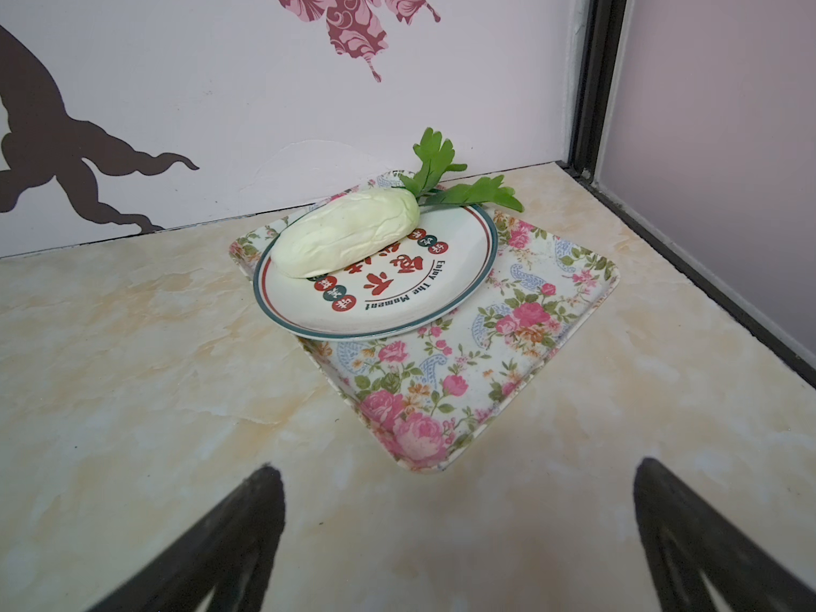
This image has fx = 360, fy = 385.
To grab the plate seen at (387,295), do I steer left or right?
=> Left.
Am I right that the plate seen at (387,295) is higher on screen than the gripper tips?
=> Yes.
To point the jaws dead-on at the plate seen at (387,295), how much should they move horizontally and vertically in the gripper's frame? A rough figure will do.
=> Left by 6 cm; down by 5 cm.
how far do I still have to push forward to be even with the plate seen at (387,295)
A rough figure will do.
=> 19 cm.
